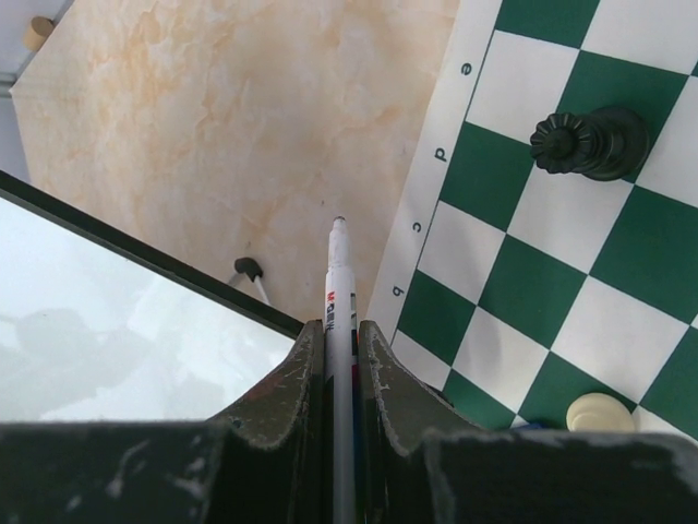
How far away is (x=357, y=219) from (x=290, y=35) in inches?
4.53

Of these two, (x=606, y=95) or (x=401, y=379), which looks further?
(x=606, y=95)

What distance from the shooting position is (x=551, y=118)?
0.130 meters

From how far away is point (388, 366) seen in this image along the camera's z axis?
0.100 meters

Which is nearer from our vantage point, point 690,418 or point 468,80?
point 690,418

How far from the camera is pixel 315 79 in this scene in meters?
0.266

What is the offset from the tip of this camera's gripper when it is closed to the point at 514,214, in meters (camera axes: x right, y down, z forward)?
(0.070, -0.041, 0.048)

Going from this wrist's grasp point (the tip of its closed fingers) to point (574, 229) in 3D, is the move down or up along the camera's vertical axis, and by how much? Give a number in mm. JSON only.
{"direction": "up", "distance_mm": 34}

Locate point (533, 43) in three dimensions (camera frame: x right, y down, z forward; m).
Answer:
(0.071, -0.084, 0.179)

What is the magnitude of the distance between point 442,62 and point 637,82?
81 millimetres

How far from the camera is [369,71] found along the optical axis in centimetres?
23.9

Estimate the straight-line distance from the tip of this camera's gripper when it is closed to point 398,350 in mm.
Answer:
114

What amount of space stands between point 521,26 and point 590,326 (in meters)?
0.120

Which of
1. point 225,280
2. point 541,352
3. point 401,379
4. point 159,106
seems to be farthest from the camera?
point 159,106

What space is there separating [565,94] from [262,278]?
22.8 cm

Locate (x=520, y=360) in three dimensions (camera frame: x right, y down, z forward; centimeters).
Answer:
(7.6, 4.4, 20.6)

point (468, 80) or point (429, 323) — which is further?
point (429, 323)

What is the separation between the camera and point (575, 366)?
0.190 meters

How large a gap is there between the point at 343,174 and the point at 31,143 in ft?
2.056

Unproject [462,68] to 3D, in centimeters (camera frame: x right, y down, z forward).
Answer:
(4.9, -8.3, 20.2)

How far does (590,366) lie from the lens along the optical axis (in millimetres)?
185

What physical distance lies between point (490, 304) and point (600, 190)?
67 mm

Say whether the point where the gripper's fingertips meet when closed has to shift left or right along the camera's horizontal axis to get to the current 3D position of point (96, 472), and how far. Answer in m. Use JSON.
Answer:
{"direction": "left", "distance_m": 0.016}

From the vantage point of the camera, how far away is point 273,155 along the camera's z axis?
0.304 metres

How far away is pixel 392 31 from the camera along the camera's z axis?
225 mm

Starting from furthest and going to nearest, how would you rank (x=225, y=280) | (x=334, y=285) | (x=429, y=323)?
(x=225, y=280) > (x=429, y=323) > (x=334, y=285)

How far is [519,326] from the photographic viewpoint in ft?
0.668
